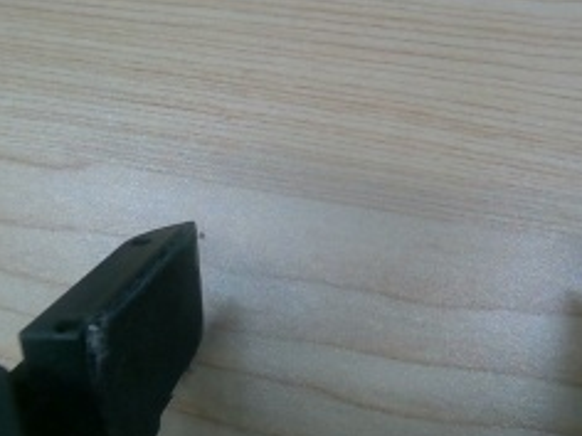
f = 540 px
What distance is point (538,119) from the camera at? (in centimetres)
Its depth is about 12.0 centimetres.

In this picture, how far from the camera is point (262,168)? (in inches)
Roughly 4.8 inches.

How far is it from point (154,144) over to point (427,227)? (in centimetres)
That's roughly 6.5 centimetres.

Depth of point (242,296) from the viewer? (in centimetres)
Looks like 10.6 centimetres.

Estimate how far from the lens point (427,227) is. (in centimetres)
10.9 centimetres from the camera.

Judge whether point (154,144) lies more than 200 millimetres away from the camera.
no

